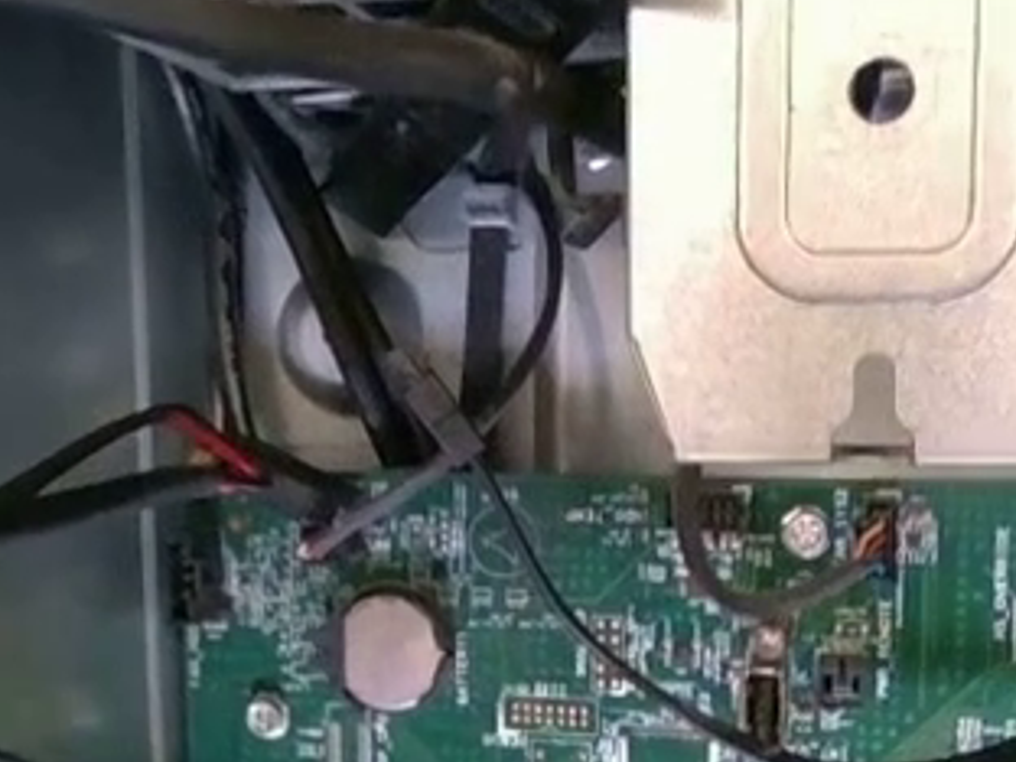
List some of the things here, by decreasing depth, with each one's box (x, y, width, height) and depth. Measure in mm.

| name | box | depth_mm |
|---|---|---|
| black cable | [182, 78, 75, 362] | 237 |
| black cable | [459, 221, 52, 186] | 236 |
| black cable | [212, 94, 215, 375] | 227 |
| black cable | [671, 466, 208, 153] | 211 |

